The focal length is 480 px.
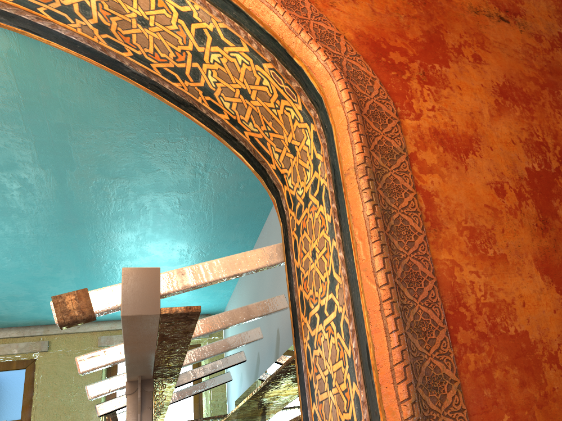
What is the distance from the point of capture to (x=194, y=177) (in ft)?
17.7

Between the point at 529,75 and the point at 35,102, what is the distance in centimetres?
371

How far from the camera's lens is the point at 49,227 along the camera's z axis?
6.10 meters

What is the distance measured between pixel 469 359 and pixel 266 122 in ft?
6.16

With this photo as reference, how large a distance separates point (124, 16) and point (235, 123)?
0.83m

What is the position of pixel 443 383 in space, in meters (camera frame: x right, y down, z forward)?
(0.65, 0.70, 1.82)

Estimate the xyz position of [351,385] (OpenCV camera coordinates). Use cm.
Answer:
(31, 78, 206)

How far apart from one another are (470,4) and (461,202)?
165cm

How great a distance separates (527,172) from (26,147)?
4.19 meters

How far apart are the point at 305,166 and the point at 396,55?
0.81 metres

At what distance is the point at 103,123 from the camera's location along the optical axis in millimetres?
4572

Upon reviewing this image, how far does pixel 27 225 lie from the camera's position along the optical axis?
19.7 feet

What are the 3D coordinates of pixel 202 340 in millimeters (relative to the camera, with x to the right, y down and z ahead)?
(-1411, 2486, 9542)

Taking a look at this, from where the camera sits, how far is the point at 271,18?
2.55 meters

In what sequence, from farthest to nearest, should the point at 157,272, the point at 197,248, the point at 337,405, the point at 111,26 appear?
1. the point at 197,248
2. the point at 111,26
3. the point at 157,272
4. the point at 337,405

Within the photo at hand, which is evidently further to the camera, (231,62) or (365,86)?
(231,62)

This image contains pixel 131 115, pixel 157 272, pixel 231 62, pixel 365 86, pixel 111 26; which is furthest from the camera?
pixel 131 115

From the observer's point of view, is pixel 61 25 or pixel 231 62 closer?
pixel 231 62

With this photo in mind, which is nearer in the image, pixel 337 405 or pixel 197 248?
pixel 337 405

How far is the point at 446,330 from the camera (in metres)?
1.94

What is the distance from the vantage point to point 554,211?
2.47m

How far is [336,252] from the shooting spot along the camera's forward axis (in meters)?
2.31

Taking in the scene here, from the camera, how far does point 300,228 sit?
291cm
